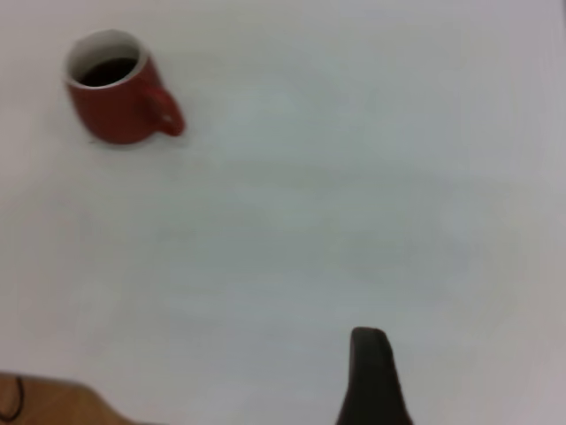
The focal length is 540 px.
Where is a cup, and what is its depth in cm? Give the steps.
Location: (116, 111)
Endpoints: (77, 116), (157, 72)
Size in pixels = sqrt((157 - 77)^2 + (116 - 72)^2) = 91 px
Physical size ≈ 9.5 cm
Distance = focal length * physical size / size in pixels = 540 * 9.5 / 91 = 56.4 cm
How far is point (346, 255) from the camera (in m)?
0.52
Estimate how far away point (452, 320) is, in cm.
49.3
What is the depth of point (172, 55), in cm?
65.2
